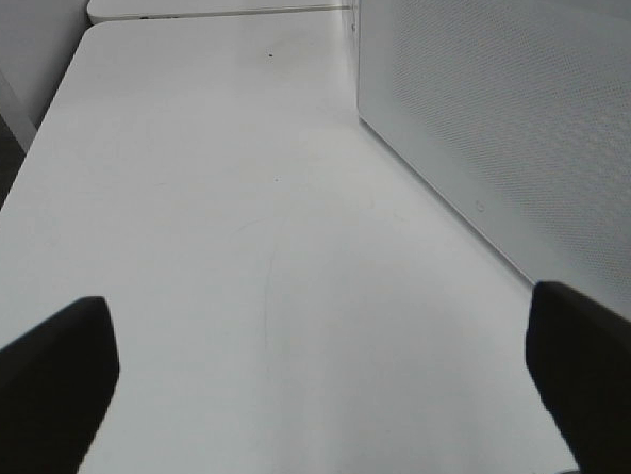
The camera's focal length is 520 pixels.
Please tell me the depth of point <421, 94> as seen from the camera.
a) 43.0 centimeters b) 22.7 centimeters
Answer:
a
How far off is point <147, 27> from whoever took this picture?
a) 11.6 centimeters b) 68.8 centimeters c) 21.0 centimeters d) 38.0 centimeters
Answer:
b
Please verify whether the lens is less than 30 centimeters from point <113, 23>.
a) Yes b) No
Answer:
b
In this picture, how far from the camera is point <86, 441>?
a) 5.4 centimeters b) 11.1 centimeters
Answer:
b
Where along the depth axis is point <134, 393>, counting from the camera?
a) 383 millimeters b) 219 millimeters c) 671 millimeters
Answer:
a
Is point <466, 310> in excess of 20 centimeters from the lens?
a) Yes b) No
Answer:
a
